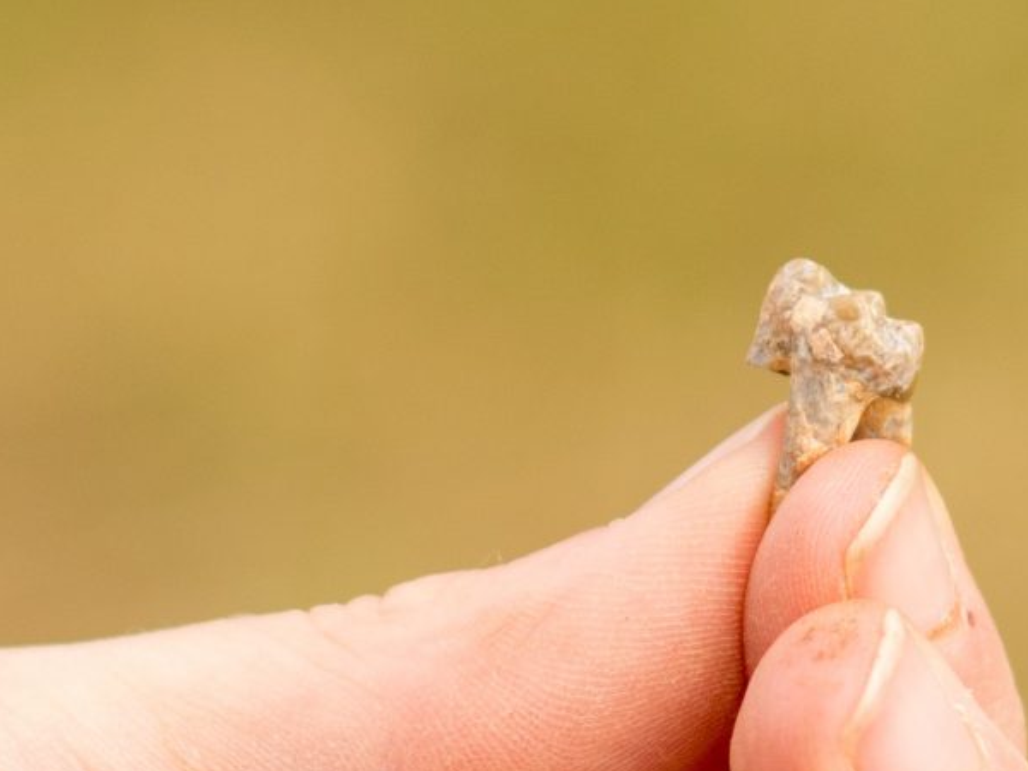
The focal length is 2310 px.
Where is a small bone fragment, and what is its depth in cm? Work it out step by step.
Position in the image: (835, 365)
Endpoints: (814, 262), (848, 439)
Span in the image = √((848 − 814)² + (439 − 262)²) = 180 px
Physical span ≈ 1.0 cm
Depth = focal length × physical span / span in the image = 2310 × 1.0 / 180 = 12.8 cm
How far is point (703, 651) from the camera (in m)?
0.129
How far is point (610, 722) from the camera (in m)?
0.129
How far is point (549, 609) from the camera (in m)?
0.130
